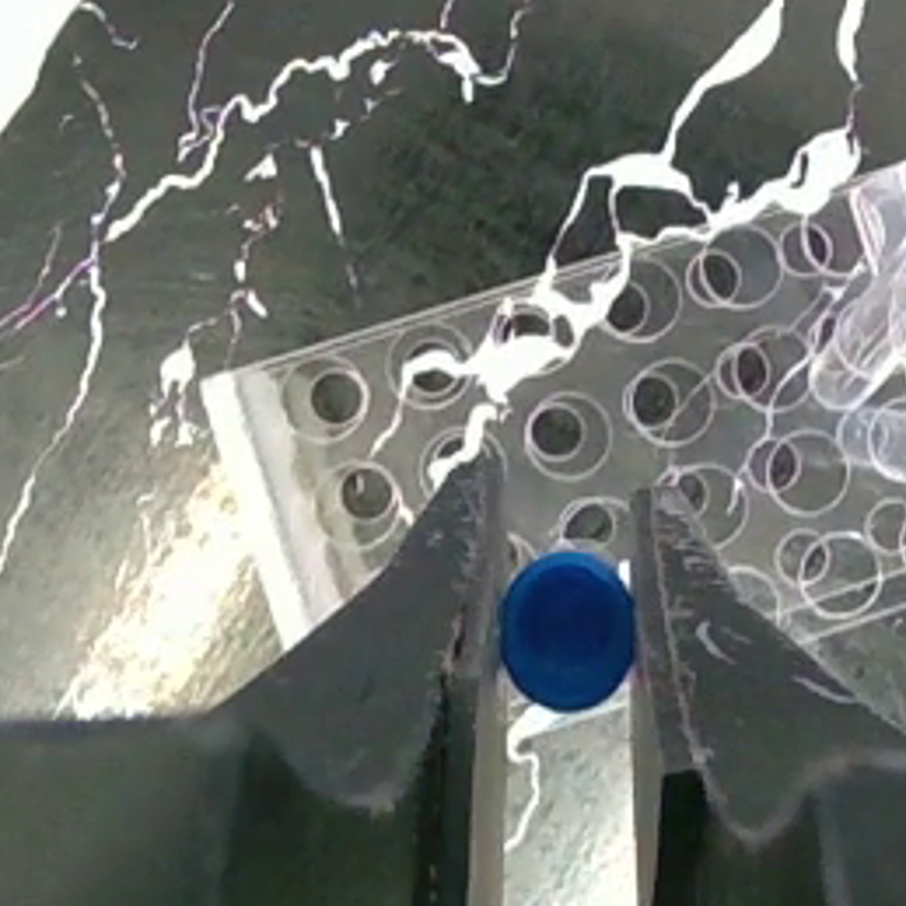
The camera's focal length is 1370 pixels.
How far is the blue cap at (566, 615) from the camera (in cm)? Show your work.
Physical size ≈ 1.4 cm
Endpoints: (566, 554), (566, 711)
Size in pixels = 711 − 554 = 157 px
Depth = focal length × physical size / size in pixels = 1370 × 1.4 / 157 = 12.2 cm
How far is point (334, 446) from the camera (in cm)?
26.2
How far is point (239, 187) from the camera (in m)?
0.264
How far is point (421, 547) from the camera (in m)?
0.121
